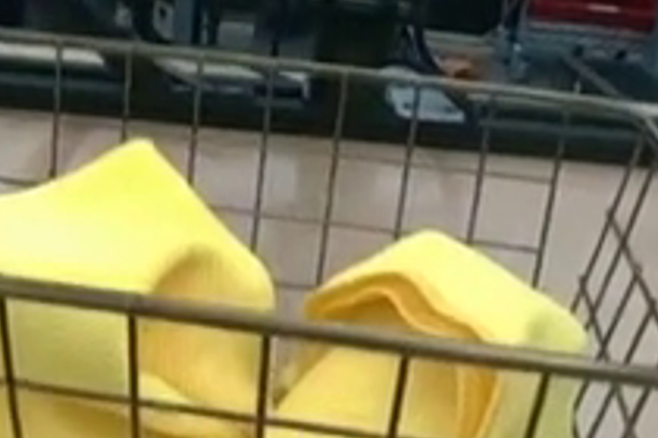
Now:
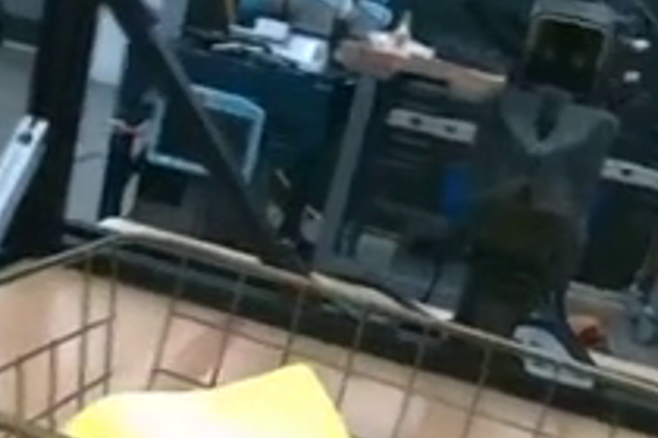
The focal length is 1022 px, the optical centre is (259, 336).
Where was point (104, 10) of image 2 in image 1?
out of view
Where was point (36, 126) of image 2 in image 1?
out of view
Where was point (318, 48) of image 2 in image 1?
out of view
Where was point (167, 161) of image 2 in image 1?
out of view
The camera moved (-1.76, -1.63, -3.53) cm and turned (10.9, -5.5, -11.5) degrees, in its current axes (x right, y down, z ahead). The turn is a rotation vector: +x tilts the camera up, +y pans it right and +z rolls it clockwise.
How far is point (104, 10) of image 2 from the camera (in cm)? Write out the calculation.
Same point in image 1: out of view, so can't triangulate
Estimated depth ≈ 73.7 cm
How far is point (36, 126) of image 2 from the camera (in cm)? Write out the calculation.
Same point in image 1: out of view, so can't triangulate
Estimated depth ≈ 75.9 cm
